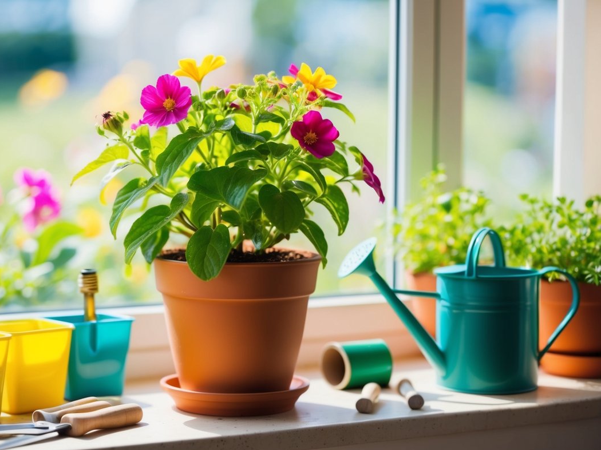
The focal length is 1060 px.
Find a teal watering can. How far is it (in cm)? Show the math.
Pixel: (476, 318)
Endpoints: (349, 255), (546, 351)
Size in the image = √((546 - 349)² + (351 - 255)²) = 219 px
True size ≈ 24.6 cm
Depth = focal length × true size / size in the image = 1060 × 24.6 / 219 = 119.1 cm
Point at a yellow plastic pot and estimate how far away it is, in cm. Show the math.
Pixel: (34, 363)
Endpoints: (30, 412), (39, 319)
Size in the image = √((39 - 30)² + (412 - 319)²) = 93 px
True size ≈ 9.8 cm
Depth = focal length × true size / size in the image = 1060 × 9.8 / 93 = 111.7 cm
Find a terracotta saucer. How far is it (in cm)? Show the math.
Pixel: (233, 398)
Endpoints: (173, 398), (306, 390)
Size in the image = √((306 - 173)² + (398 - 390)²) = 133 px
True size ≈ 13.8 cm
Depth = focal length × true size / size in the image = 1060 × 13.8 / 133 = 110.0 cm
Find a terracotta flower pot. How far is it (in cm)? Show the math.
Pixel: (237, 322)
Endpoints: (170, 339), (307, 306)
Size in the image = √((307 - 170)² + (339 - 306)²) = 141 px
True size ≈ 14.4 cm
Depth = focal length × true size / size in the image = 1060 × 14.4 / 141 = 108.3 cm
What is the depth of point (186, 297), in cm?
108.1
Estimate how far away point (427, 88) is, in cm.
144.1
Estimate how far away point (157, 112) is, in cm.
105.0
